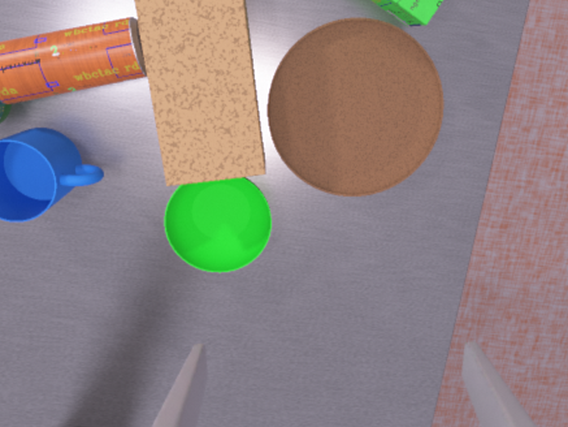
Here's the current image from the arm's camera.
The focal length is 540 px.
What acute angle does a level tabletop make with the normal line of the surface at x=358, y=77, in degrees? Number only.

90

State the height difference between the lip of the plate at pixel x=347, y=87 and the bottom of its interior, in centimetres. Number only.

1.1

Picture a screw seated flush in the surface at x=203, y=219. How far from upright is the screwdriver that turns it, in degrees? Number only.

0

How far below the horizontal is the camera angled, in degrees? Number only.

72

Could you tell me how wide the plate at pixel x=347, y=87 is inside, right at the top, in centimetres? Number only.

16.8

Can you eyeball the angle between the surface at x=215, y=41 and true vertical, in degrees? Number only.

90

